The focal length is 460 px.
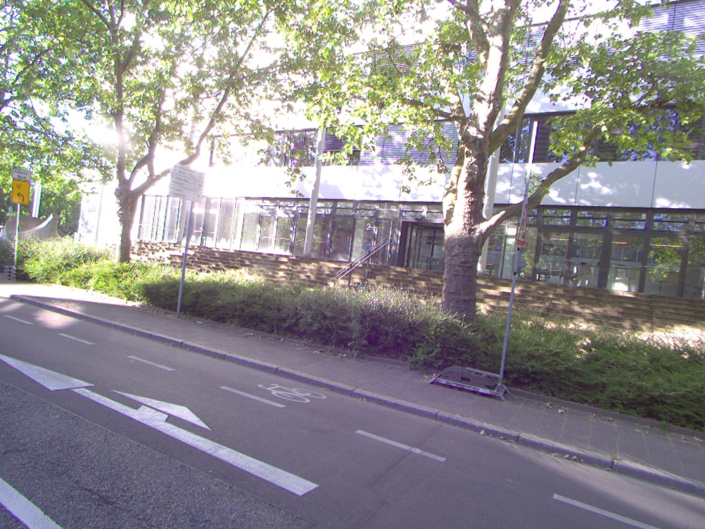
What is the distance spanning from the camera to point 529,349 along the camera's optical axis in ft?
26.0

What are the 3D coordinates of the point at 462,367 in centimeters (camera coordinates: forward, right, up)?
(831, 194, -175)

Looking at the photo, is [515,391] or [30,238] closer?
[515,391]

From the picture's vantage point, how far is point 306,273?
18486mm

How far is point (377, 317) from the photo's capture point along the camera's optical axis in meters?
8.83

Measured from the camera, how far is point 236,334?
996 cm

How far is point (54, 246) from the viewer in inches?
595

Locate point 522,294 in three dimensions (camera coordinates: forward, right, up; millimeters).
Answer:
(15120, 5335, -930)

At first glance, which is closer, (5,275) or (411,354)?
(411,354)

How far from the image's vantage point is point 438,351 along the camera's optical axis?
26.9 feet

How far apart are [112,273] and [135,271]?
70 cm

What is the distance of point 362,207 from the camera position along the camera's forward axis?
81.2 ft

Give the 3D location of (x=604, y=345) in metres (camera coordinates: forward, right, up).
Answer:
(8.33, 4.33, -1.35)

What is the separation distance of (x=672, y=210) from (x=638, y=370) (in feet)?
43.7

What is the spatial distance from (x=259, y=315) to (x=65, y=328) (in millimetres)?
3854

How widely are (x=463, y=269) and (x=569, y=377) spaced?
2451 mm

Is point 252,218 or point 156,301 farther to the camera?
point 252,218

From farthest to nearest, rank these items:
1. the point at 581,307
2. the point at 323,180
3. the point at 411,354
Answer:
1. the point at 323,180
2. the point at 581,307
3. the point at 411,354

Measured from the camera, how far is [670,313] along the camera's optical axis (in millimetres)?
13371

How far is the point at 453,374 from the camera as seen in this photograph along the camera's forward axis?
7439 millimetres

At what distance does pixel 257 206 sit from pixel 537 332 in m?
22.1

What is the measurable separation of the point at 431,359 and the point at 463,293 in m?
1.39

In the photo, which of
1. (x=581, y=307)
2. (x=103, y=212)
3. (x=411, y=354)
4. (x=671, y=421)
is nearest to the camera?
(x=671, y=421)
